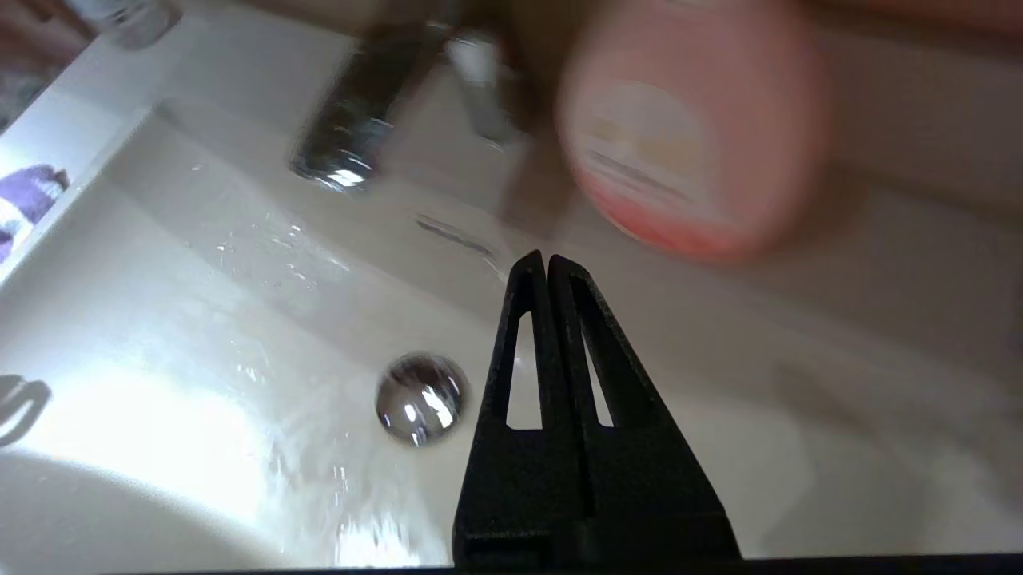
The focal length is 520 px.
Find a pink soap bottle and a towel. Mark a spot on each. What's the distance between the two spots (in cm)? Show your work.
Pink soap bottle: pixel (690, 110), depth ≈ 19.0 cm
Towel: pixel (33, 186), depth ≈ 48.7 cm
Difference across the image ≈ 52.9 cm
Depth difference = 48.7 − 19.0 = 29.7 cm
Straight-line distance = √(difference across the image² + depth difference²) = √(52.9² + 29.7²) = 60.7 cm
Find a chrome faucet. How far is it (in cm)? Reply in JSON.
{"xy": [336, 158], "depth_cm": 21.0}
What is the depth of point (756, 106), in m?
0.185
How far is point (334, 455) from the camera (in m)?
0.389
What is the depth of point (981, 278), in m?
0.243
